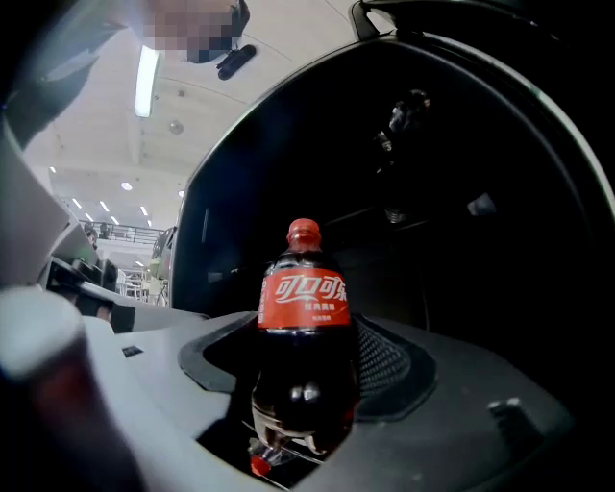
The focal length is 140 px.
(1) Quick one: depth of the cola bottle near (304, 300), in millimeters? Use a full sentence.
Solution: The depth of the cola bottle near (304, 300) is 80 mm.
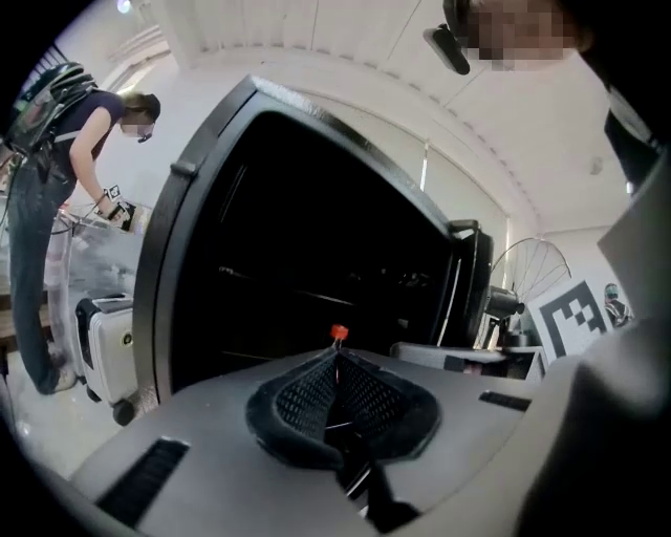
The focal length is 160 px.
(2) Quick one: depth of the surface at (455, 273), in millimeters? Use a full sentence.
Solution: The depth of the surface at (455, 273) is 240 mm.
